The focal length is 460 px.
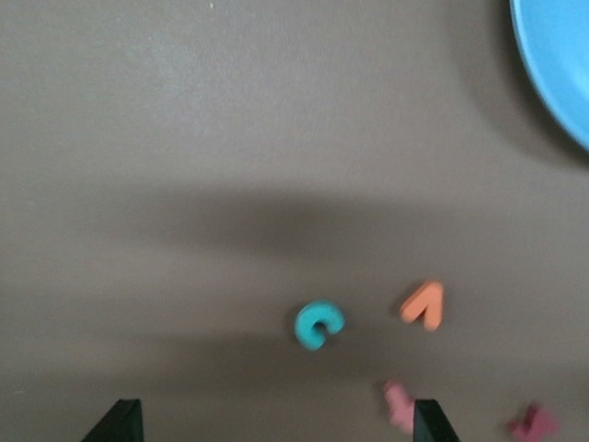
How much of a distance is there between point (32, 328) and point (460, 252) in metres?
0.23

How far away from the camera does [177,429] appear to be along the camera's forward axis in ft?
0.85

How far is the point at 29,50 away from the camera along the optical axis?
22.2 cm

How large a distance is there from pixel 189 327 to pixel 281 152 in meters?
0.11

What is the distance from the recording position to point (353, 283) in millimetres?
253

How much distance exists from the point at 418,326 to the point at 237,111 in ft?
0.51

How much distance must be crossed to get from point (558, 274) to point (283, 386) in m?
0.17

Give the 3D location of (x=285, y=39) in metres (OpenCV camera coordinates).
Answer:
(-0.005, -0.090, 0.229)

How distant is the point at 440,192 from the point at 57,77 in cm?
20.2

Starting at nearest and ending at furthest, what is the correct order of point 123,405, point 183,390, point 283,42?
point 123,405
point 283,42
point 183,390

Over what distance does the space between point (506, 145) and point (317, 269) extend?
123 millimetres

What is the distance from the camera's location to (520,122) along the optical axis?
0.24m

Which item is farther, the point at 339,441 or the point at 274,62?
the point at 339,441

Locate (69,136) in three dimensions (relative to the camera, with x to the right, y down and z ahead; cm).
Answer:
(-11.1, -4.1, 22.9)

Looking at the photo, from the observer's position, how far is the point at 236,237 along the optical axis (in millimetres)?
244

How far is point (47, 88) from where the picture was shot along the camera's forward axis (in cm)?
22.5

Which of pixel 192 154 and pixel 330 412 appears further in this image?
pixel 330 412

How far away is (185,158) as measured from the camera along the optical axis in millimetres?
235

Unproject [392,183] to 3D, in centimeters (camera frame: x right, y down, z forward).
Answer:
(5.3, -2.0, 24.6)

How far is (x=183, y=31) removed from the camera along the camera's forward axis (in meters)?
0.23

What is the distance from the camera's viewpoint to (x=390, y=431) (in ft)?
0.89

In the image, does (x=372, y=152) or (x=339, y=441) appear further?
(x=339, y=441)

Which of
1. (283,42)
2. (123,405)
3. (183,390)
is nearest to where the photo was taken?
(123,405)
